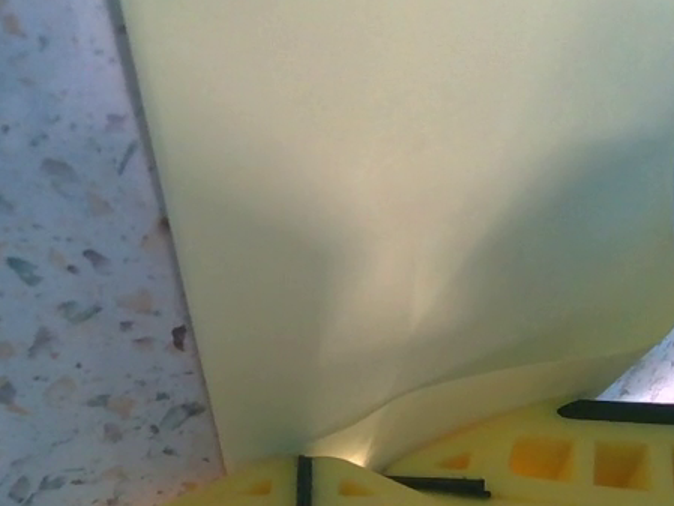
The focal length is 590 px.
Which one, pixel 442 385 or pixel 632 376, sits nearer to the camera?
pixel 442 385

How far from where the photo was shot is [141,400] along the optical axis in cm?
7.1

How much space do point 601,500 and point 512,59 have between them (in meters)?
0.065

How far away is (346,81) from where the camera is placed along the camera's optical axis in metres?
0.070

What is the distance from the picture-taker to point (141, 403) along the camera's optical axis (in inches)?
2.80

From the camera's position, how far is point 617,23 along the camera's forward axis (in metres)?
0.092

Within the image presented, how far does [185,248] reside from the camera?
0.066 m

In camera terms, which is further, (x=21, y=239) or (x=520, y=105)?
(x=520, y=105)

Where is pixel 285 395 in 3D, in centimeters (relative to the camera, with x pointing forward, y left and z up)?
(8.4, 0.7, -2.1)

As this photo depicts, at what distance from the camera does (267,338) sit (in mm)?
78

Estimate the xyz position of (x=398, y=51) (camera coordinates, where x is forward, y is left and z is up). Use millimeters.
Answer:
(72, -7, 24)

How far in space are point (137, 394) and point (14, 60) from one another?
0.132 ft

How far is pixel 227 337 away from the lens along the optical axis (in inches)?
2.92

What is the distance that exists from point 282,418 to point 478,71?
5.6 centimetres

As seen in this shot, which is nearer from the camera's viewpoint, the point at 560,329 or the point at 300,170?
the point at 300,170

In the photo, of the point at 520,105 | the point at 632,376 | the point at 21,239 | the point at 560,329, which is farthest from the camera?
the point at 632,376

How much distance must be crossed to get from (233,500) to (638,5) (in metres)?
0.093

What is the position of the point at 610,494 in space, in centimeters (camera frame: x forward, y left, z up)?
(8.8, -4.1, -3.6)

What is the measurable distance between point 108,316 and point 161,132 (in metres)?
0.021

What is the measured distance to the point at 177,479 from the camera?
7.9cm

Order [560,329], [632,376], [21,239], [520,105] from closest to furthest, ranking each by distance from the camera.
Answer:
1. [21,239]
2. [520,105]
3. [560,329]
4. [632,376]

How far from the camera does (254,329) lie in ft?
0.250

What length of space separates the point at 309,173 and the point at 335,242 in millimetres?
11
